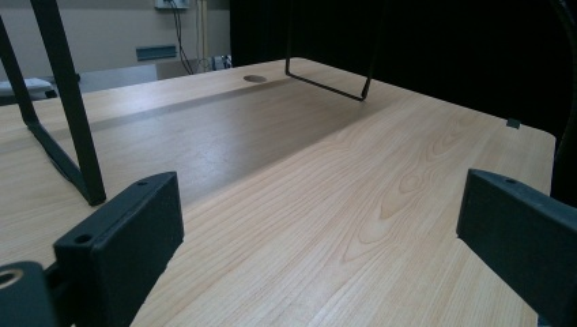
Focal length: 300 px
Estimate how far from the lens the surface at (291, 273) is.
Somewhere near 229 mm.

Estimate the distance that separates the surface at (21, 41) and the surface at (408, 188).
Looks like 1537 mm.

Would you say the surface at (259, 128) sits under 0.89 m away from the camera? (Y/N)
Y

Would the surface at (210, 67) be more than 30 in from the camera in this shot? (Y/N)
Y

